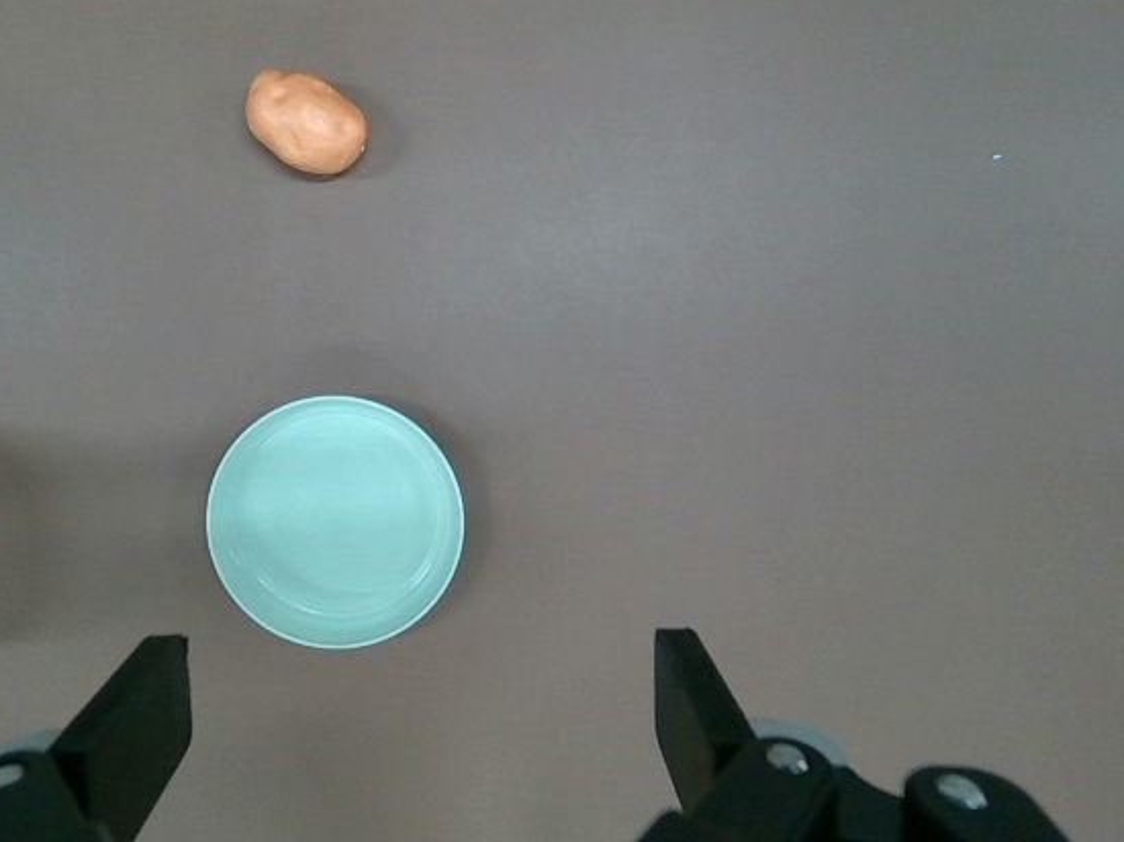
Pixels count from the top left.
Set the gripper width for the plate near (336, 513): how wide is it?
Roughly 197 millimetres.
